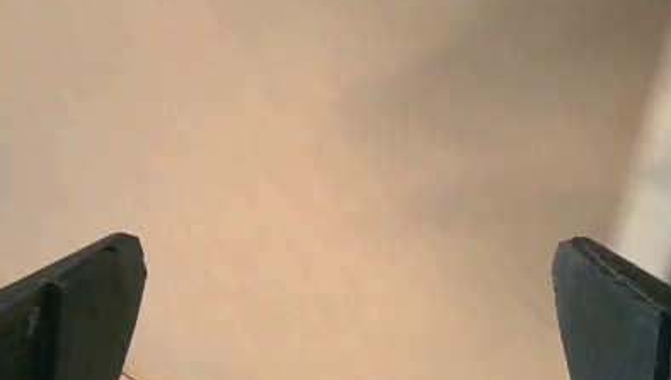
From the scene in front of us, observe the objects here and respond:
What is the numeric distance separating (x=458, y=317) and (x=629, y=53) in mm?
116

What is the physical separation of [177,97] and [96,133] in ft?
0.228

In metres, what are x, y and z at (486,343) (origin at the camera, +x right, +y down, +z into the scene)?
(0.052, 0.052, 0.251)

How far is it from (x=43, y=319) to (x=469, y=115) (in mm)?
132

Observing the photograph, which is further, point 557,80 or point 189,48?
point 189,48

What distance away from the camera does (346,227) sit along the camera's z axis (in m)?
0.263

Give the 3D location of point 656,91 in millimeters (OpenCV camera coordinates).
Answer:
(75, -23, 168)

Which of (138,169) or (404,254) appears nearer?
(404,254)

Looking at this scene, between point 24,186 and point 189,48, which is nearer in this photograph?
point 189,48

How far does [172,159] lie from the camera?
1.003 ft

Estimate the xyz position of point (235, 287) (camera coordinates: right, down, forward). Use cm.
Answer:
(-4.3, 4.2, 33.0)

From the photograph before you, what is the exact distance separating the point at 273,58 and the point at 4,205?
26.7 centimetres

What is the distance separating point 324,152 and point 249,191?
0.049 metres

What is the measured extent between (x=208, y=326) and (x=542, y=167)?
0.706 feet

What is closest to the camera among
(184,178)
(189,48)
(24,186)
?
(189,48)

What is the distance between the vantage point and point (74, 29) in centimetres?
29.8

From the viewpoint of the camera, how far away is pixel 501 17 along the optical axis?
183 mm

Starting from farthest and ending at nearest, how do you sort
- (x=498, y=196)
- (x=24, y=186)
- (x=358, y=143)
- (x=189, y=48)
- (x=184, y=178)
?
1. (x=24, y=186)
2. (x=184, y=178)
3. (x=189, y=48)
4. (x=358, y=143)
5. (x=498, y=196)

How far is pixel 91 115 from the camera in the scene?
1.069ft

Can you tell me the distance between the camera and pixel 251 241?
0.303m

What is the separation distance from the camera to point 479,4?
0.607 feet

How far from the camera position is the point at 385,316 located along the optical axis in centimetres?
27.6

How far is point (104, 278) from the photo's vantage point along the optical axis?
0.132m
